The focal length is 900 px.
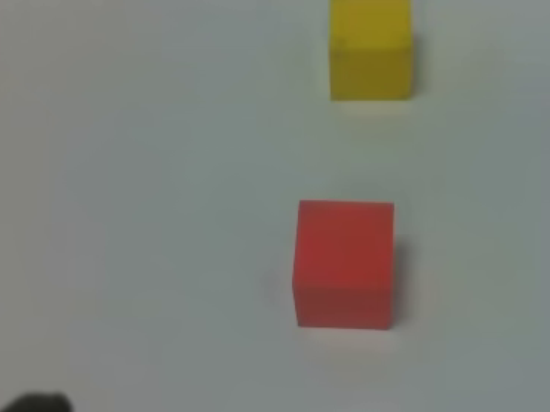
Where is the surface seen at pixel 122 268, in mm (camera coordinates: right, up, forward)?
(-68, -28, 413)

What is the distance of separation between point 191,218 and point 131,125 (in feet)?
0.221

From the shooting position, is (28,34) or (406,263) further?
(28,34)

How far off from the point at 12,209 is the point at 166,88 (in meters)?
0.099

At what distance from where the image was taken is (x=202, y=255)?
0.414m

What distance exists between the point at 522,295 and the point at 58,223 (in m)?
0.214

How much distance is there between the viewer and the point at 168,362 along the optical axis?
0.385 metres

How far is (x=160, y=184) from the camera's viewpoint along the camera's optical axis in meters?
0.439

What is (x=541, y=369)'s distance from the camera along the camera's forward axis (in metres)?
0.370

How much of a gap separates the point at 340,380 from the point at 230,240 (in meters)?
0.085

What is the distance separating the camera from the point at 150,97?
0.471 meters

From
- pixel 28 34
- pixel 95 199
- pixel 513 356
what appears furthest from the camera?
pixel 28 34

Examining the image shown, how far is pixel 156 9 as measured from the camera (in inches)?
20.03

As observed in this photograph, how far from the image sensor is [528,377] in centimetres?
36.8

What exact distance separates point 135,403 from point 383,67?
0.194 meters

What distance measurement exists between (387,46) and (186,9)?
13.5 cm

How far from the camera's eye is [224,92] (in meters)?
0.470

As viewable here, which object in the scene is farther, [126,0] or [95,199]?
[126,0]

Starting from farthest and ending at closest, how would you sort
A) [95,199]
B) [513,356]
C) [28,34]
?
[28,34] → [95,199] → [513,356]

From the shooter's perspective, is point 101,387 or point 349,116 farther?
point 349,116

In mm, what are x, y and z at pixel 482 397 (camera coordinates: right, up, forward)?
(85, -79, 365)

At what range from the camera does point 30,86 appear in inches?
18.92

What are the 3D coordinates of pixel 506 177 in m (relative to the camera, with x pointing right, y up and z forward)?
(0.111, 0.014, 0.427)
